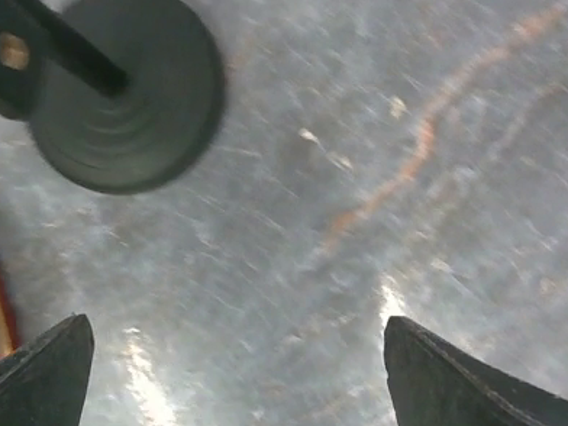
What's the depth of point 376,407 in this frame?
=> 29.3 cm.
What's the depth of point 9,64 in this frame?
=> 13.2 cm.
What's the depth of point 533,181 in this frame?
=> 29.5 cm.
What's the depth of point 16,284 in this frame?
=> 31.1 cm.
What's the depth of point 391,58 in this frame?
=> 30.5 cm.
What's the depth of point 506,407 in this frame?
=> 8.8 cm.
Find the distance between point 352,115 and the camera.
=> 30.4 cm.
